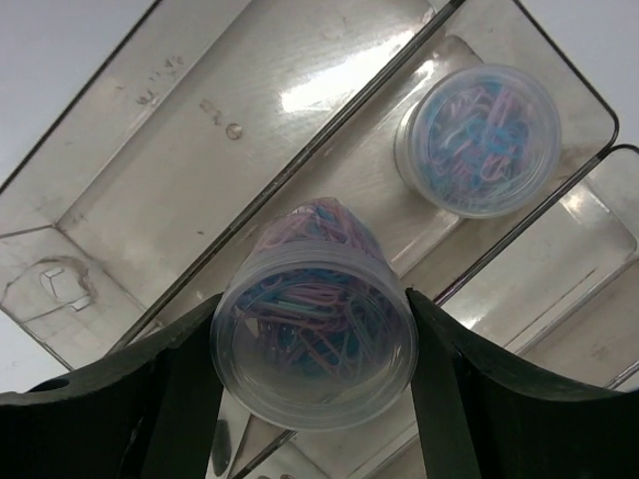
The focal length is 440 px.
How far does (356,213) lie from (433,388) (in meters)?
0.132

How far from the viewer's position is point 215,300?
5.31 inches

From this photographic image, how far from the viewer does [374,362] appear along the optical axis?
0.127 metres

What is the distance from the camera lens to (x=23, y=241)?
0.218 m

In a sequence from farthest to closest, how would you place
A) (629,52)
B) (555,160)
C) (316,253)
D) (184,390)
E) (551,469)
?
(629,52)
(555,160)
(316,253)
(184,390)
(551,469)

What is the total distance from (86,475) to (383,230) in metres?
0.183

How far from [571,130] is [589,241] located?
0.088 m

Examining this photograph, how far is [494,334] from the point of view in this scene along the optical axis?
234 millimetres

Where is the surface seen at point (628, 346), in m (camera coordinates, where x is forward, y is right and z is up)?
(0.231, 0.171, -0.059)

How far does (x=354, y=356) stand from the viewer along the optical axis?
127 millimetres

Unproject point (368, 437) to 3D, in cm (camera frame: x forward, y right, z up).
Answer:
(25.2, 2.9, -11.7)

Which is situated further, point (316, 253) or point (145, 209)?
point (145, 209)

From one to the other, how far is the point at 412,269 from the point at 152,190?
0.145 m

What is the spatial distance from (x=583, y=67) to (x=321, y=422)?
8.15 inches

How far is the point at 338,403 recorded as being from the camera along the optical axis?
0.425ft

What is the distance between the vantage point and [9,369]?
25.5 cm

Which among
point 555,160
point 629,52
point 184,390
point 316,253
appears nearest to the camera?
point 184,390

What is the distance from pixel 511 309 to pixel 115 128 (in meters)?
0.223

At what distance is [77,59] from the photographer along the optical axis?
8.69 inches

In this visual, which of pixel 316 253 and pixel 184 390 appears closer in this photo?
pixel 184 390

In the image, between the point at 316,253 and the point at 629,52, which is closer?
the point at 316,253

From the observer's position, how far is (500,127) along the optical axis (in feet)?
0.552

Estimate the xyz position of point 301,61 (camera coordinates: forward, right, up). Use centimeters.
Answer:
(21.6, -0.9, 8.8)
